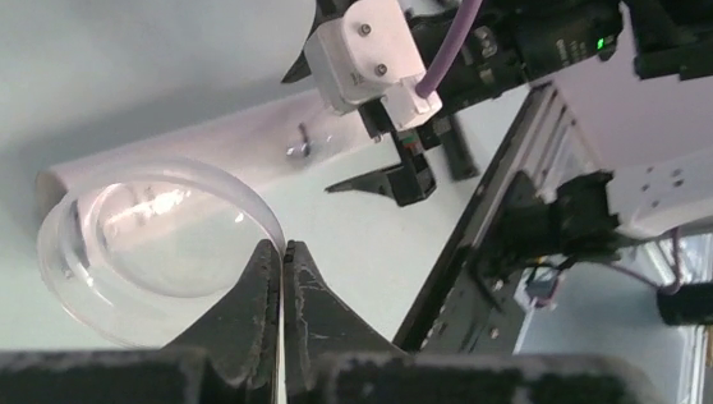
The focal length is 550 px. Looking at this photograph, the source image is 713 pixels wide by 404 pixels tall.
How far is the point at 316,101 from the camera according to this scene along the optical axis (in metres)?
0.448

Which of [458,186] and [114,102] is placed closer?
[114,102]

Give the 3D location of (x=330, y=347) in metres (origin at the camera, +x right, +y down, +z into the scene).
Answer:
(-0.004, 0.021, 0.079)

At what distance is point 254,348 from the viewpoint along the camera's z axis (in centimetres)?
7.8

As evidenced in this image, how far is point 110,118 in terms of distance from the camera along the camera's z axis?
377mm

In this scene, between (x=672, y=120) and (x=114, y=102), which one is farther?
(x=672, y=120)

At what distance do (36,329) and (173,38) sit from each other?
243 mm

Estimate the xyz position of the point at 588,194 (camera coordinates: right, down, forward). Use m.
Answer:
(0.238, -0.008, 0.603)

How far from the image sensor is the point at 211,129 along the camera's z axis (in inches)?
14.54

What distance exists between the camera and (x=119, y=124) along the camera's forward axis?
1.250 feet

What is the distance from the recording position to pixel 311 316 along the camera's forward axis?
9.2cm

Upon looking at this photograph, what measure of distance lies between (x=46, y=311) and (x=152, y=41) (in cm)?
21.8

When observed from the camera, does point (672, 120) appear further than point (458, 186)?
Yes

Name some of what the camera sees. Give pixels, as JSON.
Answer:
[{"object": "clear round cap", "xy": [134, 255]}]

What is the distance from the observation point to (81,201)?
14.1 cm

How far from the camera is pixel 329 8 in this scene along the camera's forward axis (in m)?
0.297

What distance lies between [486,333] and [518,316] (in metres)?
0.072

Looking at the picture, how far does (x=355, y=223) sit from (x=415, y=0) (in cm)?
31.7
